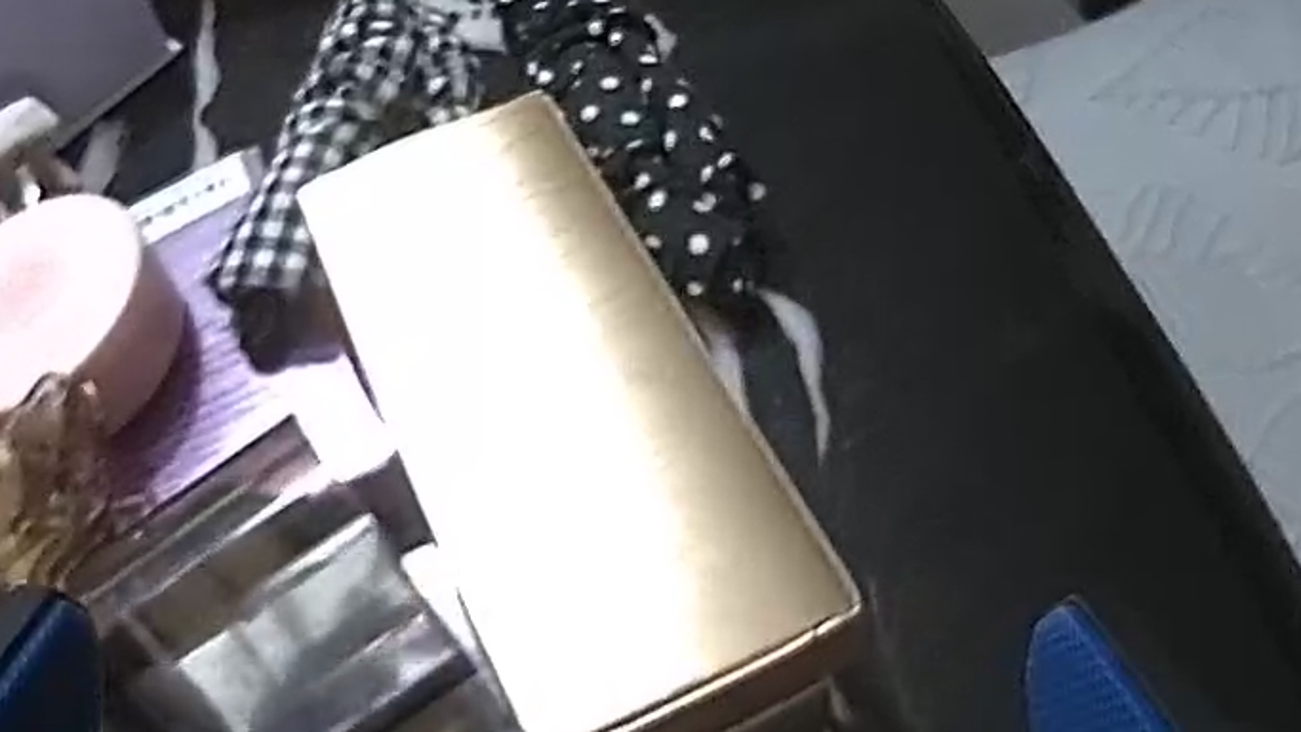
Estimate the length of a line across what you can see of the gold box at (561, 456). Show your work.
Physical size ≈ 4.4 cm
Endpoints: (433, 537), (713, 362)
Size in pixels = √((713 - 433)² + (537 - 362)²) = 330 px
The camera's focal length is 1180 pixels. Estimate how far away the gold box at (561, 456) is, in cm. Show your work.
Depth = focal length · physical size / size in pixels = 1180 · 4.4 / 330 = 15.7 cm
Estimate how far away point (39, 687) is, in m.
0.094
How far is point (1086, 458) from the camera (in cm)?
18.3
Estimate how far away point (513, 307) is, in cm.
16.9
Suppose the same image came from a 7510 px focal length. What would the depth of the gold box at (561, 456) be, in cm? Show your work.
Depth = focal length · physical size / size in pixels = 7510 · 4.4 / 330 = 100.1 cm
